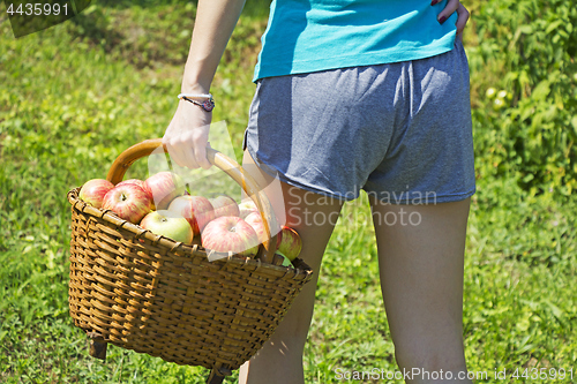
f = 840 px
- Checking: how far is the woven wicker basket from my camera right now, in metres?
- 1.122m
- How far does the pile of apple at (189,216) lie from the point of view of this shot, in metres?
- 1.184m
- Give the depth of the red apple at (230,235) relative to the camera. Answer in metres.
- 1.128m
